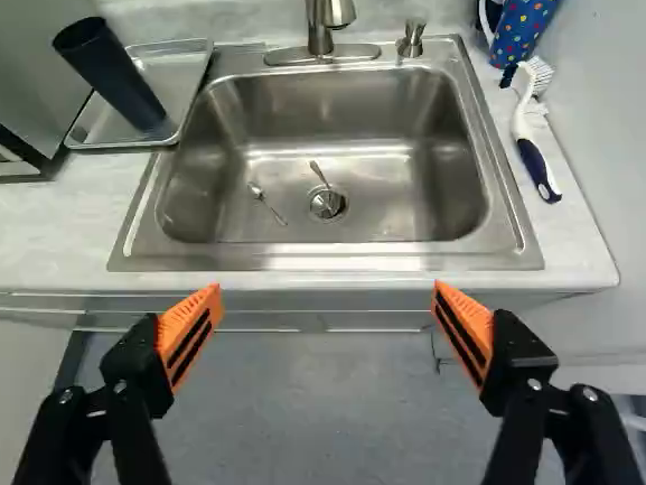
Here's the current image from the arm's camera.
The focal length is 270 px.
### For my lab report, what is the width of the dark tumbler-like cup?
It's about 0.076 metres across.

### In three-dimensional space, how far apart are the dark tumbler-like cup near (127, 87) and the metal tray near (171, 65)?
Approximately 0.218 metres.

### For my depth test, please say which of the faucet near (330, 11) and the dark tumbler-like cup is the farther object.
Looks like the dark tumbler-like cup.

